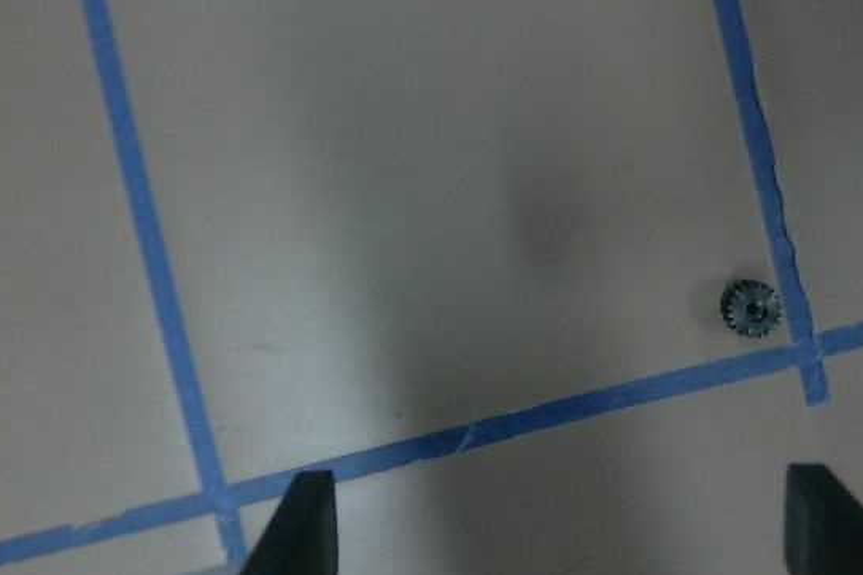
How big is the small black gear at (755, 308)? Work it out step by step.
Actual span ≈ 2.3 cm
Endpoints: (720, 308), (781, 308)
Span in the image = 781 - 720 = 61 px
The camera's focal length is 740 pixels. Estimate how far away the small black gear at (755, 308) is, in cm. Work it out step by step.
Distance = focal length × actual span / span in the image = 740 × 2.3 / 61 = 27.9 cm
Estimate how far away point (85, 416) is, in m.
0.303
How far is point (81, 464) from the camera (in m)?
0.304
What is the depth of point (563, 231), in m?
0.294
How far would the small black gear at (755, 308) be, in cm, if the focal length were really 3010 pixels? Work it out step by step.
Distance = focal length × actual span / span in the image = 3010 × 2.3 / 61 = 113.5 cm
